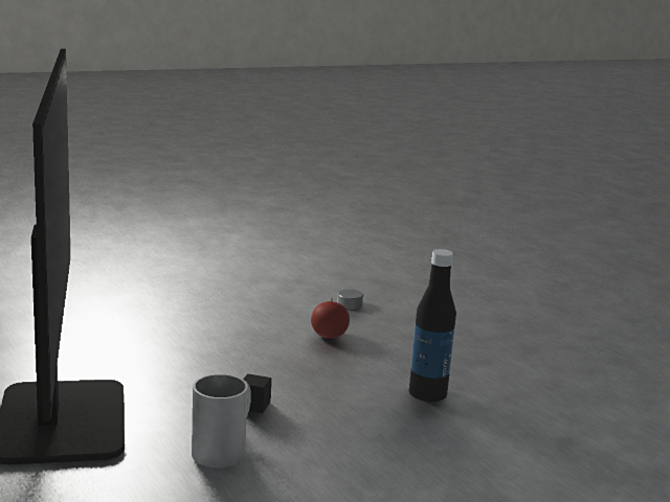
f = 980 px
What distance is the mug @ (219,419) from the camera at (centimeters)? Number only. 126
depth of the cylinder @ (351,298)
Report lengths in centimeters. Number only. 182
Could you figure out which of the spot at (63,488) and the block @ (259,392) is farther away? block @ (259,392)
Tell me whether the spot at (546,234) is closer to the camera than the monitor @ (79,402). No
